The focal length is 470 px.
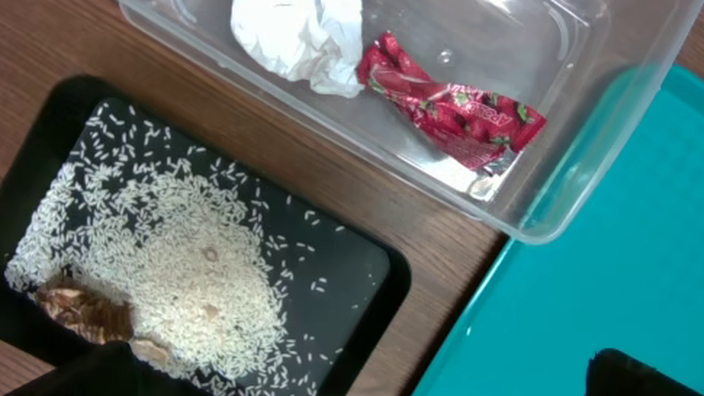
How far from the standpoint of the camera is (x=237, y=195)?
13.88 inches

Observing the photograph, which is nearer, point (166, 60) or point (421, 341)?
point (166, 60)

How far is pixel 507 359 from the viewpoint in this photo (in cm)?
37.2

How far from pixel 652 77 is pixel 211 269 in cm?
31.4

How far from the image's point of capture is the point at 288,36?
30.7cm

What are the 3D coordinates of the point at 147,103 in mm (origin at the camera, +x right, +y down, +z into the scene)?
(-149, -69, 347)

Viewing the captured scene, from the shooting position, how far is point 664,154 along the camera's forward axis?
1.188ft

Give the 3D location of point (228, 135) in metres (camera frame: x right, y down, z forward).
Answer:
(-0.091, -0.046, 0.351)

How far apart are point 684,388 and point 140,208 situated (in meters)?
0.348

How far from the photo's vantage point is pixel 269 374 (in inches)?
14.42

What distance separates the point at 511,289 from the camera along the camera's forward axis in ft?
1.202

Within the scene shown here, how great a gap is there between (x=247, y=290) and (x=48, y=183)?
6.43 inches

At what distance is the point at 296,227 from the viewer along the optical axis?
35.7cm

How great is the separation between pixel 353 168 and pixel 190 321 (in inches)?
6.63

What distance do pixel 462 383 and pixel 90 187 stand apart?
0.320 m

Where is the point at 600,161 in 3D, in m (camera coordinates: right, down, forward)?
(0.139, -0.020, 0.259)

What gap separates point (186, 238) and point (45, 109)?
13.4 cm

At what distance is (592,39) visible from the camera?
351 mm

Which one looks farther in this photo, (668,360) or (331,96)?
(668,360)

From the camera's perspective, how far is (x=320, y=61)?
0.306m
